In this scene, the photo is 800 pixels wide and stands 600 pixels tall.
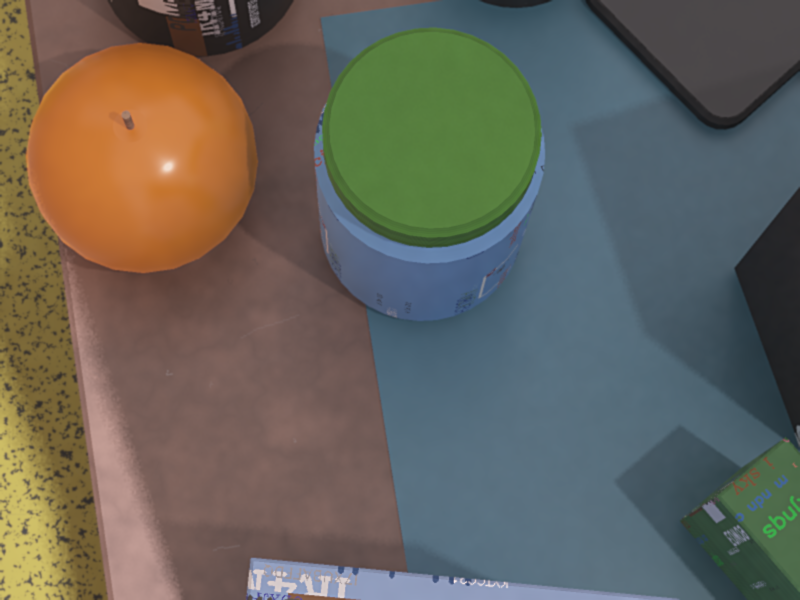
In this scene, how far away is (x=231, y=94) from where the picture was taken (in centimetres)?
56.5

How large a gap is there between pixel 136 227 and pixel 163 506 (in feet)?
0.30

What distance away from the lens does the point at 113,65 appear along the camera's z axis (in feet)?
1.81

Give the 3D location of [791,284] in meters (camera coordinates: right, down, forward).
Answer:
(0.114, -0.004, 0.546)

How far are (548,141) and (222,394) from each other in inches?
5.25

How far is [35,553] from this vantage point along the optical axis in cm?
119.3

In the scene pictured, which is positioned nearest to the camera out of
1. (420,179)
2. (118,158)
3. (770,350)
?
(420,179)

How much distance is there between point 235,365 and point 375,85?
0.12 metres

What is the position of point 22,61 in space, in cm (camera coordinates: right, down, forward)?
(-25.4, -16.1, 126.6)

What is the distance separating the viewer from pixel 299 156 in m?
0.61

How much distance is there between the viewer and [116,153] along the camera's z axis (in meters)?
0.54

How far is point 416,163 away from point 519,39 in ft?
0.43

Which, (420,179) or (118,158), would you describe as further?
(118,158)

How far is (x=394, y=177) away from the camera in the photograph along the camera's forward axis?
1.646 ft

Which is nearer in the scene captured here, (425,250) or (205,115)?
(425,250)

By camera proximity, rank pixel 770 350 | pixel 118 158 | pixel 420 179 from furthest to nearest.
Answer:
pixel 770 350, pixel 118 158, pixel 420 179

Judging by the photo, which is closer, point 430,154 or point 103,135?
point 430,154

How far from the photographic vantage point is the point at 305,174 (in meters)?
0.61

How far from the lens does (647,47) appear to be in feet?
2.00

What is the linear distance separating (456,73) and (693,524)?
6.34 inches

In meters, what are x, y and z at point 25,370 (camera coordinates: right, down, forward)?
(-0.243, 0.046, 1.219)

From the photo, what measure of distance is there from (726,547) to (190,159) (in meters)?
0.19

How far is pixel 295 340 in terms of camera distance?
595 millimetres
